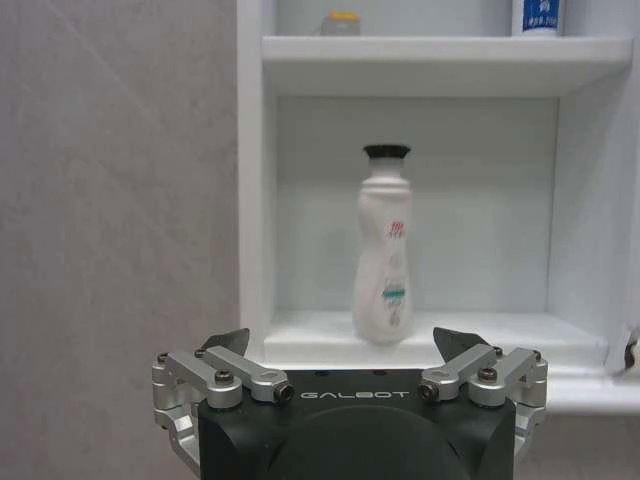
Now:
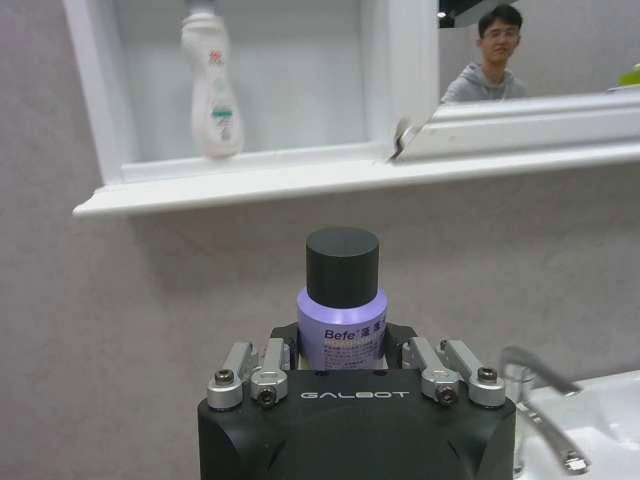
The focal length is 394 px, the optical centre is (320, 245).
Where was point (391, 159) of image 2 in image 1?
[615, 374]
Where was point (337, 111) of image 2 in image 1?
[516, 274]
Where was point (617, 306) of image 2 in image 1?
out of view
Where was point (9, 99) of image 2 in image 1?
[157, 232]
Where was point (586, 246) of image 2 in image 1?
out of view
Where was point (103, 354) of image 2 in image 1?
out of view
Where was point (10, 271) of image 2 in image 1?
[121, 409]
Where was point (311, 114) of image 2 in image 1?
[483, 275]
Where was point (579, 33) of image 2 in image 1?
out of view
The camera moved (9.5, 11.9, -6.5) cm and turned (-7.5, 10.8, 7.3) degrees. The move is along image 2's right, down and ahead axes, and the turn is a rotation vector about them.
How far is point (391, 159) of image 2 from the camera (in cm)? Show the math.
In image 1: (615, 374)
Lens distortion: small
Without the rotation = (615, 374) rotated by (7.5, -10.8, -7.3) degrees = (515, 280)
Parallax in x = 515 - 391 = 124 px
Pixels from centre = 515 - 320 = 195 px
Depth = (focal length · move right - pixels from centre · move ahead) / parallax = (394 · 9.5 - 195 · (-6.5)) / 124 = (3743 - (-1267.5)) / 124 = 5010.5 / 124 = 40.4 cm
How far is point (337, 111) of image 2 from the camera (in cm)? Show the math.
In image 1: (516, 274)
Lens distortion: small
Without the rotation = (516, 274) rotated by (7.5, -10.8, -7.3) degrees = (430, 203)
Parallax in x = 430 - 337 = 93 px
Pixels from centre = 430 - 320 = 110 px
Depth = (focal length · move right - pixels from centre · move ahead) / parallax = (394 · 9.5 - 110 · (-6.5)) / 93 = (3743 - (-715)) / 93 = 4458 / 93 = 47.9 cm
